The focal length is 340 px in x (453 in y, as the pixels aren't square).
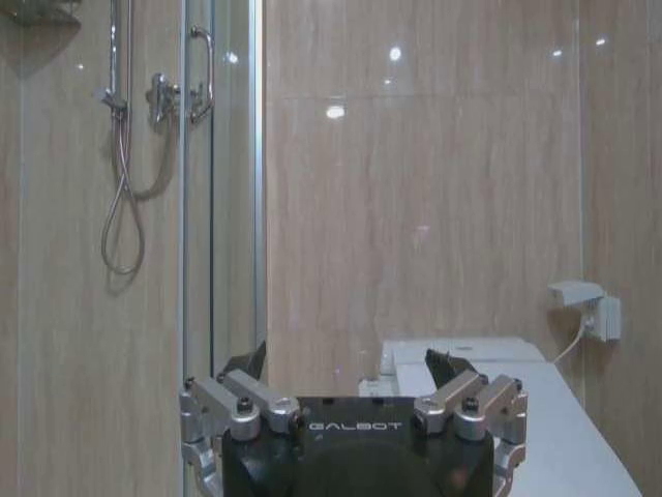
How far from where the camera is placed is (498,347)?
880 millimetres

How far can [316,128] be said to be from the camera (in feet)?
3.561

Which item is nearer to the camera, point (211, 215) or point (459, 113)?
point (211, 215)

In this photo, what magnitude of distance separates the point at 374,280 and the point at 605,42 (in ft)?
2.802

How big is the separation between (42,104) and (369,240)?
1.148 m

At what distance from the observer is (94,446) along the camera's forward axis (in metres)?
1.027

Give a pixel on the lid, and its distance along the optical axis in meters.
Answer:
(574, 434), 0.619 meters

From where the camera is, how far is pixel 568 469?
563mm

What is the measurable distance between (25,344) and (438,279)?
51.86 inches

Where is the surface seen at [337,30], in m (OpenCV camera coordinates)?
(0.026, -0.548, 1.102)

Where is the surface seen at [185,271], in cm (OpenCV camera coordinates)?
(-26.1, 2.7, 60.6)

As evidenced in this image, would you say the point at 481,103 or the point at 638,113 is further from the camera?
the point at 481,103

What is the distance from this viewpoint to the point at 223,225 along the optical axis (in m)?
0.771

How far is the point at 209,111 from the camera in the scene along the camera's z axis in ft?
2.362

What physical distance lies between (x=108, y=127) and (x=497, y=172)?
127.5 cm

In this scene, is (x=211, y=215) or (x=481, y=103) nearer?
(x=211, y=215)

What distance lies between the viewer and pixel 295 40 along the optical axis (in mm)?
1105

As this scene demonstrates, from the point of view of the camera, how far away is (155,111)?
3.345 feet
